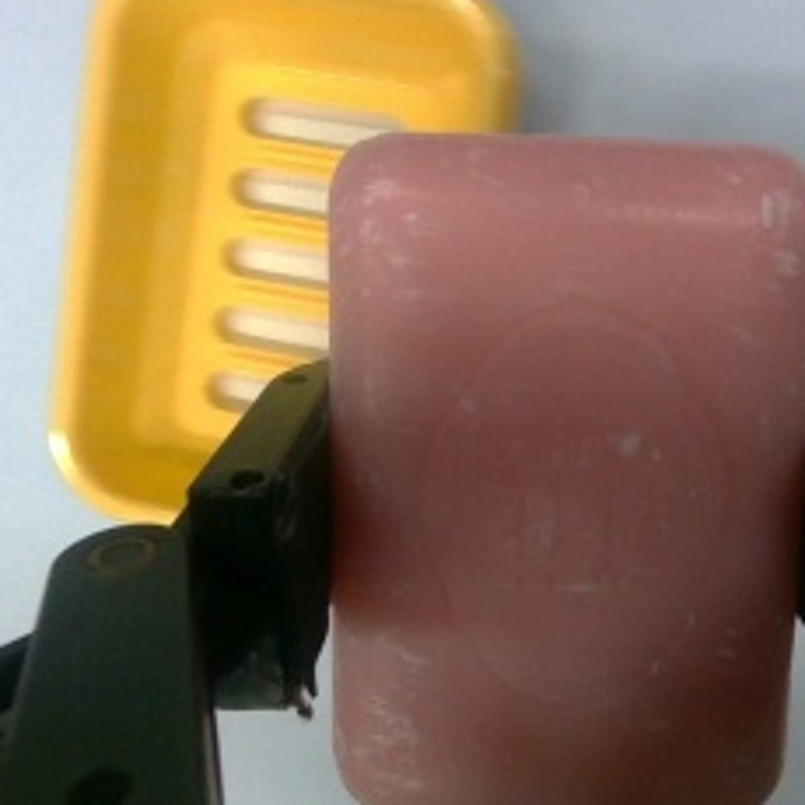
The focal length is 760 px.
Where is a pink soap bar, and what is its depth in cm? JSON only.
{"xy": [575, 278], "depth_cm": 6.8}
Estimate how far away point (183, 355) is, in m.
0.193
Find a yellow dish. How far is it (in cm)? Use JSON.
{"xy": [260, 61], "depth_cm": 18.4}
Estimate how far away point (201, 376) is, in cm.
19.5
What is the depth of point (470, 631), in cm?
7.4
